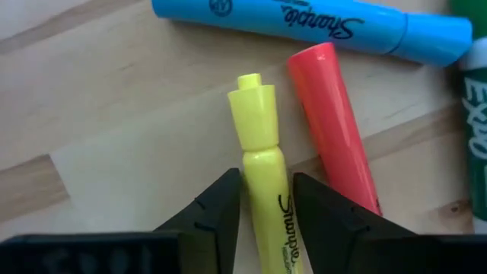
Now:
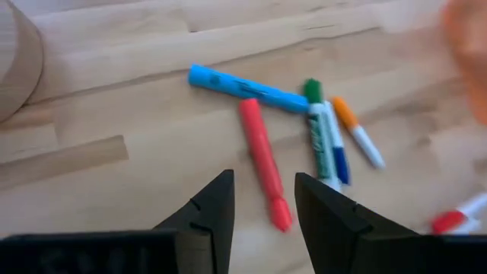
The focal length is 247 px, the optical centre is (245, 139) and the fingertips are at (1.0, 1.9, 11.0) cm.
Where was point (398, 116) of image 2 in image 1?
out of view
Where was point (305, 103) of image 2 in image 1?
[462, 37]
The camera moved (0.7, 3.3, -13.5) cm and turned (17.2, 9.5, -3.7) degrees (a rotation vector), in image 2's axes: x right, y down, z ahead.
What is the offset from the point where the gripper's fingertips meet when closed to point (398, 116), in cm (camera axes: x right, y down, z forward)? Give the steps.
Match in image 1: out of view, so can't triangulate
Depth by eye ≈ 28.1 cm
Right of the camera = (x − centre x) × depth ÷ focal length = (398 − 245) × 28.1 ÷ 247 = 17.4 cm
Down from the camera = (y − centre y) × depth ÷ focal length = (116 − 139) × 28.1 ÷ 247 = -2.6 cm
Offset = (right, down, depth) − fingertips = (17.4, -2.6, 28.1) − (1.0, 1.9, 11.0) = (16.4, -4.5, 17.1) cm
If I closed now, would that point be between the fingertips? no
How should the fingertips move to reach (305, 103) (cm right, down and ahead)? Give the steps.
Match in image 1: (462, 37)
Lens distortion: small
With the camera's turn undone = (462, 37) rotated by (-17.2, -9.5, 3.7) degrees = (391, 133)
Parallax in x = 391 − 305 = 86 px
Pixels from centre = 391 − 245 = 146 px
Depth = (focal length × move right − pixels from centre × move ahead) ÷ parallax = (247 × 0.7 − 146 × (-13.5)) ÷ 86 = (172.9 − (-1971)) ÷ 86 = 2143.9 ÷ 86 = 24.9 cm
Right of the camera = (x − centre x) × depth ÷ focal length = (305 − 245) × 24.9 ÷ 247 = 6.0 cm
Down from the camera = (y − centre y) × depth ÷ focal length = (103 − 139) × 24.9 ÷ 247 = -3.6 cm
Offset = (right, down, depth) − fingertips = (6.0, -3.6, 24.9) − (1.0, 1.9, 11.0) = (5.0, -5.5, 13.9) cm
If I closed now, would that point be between the fingertips? no
